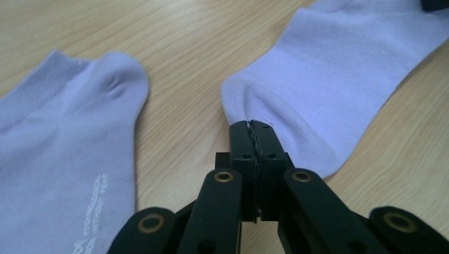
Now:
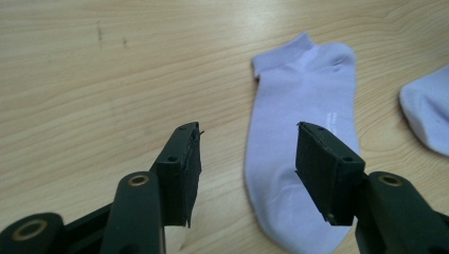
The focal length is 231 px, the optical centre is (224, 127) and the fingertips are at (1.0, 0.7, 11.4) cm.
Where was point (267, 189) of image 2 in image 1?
out of view
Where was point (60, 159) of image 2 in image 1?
out of view
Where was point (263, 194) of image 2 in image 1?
out of view
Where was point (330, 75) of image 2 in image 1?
[108, 107]
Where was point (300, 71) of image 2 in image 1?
[56, 117]
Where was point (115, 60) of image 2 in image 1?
out of view
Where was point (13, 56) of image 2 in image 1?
out of view
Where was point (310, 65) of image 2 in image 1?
[74, 100]
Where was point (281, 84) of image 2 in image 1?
[15, 156]
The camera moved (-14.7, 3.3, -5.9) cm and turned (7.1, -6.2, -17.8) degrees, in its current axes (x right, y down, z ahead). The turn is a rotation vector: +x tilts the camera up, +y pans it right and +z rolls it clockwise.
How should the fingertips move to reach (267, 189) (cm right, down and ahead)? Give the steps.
Same point in image 1: out of view, so can't triangulate
Depth by eye ≈ 14.5 cm
Right of the camera = (x − centre x) × depth / focal length = (267 − 224) × 14.5 / 231 = 2.7 cm
Down from the camera = (y − centre y) × depth / focal length = (189 − 127) × 14.5 / 231 = 3.9 cm
From the fingertips = (right, down, depth) − fingertips = (2.7, 3.9, 14.5) − (1.0, 0.7, 11.4) = (1.7, 3.2, 3.1) cm
Would the fingertips close on that exact spot? no
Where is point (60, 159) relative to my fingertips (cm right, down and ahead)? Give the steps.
Same point in image 1: out of view, so can't triangulate
Depth by eye ≈ 15.3 cm
Right of the camera ≈ -11.0 cm
Down from the camera ≈ 2.2 cm
From the fingertips = (right, down, depth) − fingertips = (-11.0, 2.2, 15.3) − (1.0, 0.7, 11.4) = (-12.0, 1.5, 3.9) cm
Would the fingertips close on that exact spot? no
